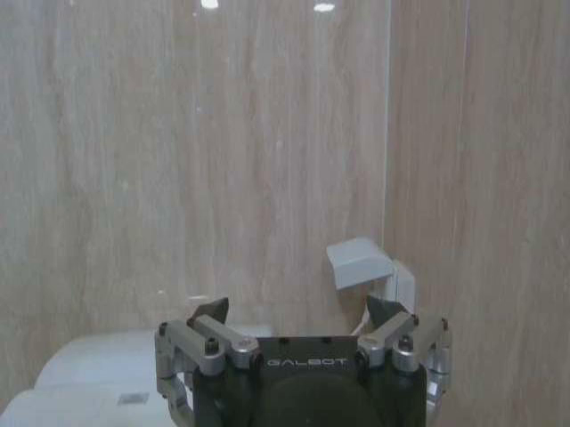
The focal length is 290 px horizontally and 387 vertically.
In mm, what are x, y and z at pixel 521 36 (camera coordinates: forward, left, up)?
(329, -269, 155)

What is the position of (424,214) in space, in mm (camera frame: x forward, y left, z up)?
(529, -252, 2)

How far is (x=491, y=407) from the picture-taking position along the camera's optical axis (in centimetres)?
37.7

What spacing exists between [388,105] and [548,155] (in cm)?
39.2

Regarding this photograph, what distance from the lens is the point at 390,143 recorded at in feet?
2.14

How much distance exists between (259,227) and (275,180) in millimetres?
89

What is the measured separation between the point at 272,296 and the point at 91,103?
1.651 ft

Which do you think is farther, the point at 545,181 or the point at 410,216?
the point at 410,216

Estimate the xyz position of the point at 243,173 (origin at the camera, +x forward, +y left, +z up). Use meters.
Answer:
(0.645, 0.098, 0.073)

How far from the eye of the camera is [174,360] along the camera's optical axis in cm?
15.8

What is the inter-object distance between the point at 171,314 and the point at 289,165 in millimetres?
378

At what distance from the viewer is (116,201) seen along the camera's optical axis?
0.63 metres

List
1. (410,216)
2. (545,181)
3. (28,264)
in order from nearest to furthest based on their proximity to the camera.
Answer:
(545,181)
(410,216)
(28,264)

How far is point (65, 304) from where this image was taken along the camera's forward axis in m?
0.65

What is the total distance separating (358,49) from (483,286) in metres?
0.45

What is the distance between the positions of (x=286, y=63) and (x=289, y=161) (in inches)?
6.30

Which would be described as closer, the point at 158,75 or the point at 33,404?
the point at 33,404

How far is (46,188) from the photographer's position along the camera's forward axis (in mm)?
620

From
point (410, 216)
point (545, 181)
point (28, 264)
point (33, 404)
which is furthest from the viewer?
point (28, 264)

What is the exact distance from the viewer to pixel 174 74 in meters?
0.61

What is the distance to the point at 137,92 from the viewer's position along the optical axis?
609 millimetres

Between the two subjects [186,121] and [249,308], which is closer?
[186,121]

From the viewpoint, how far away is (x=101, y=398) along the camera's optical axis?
0.43 meters
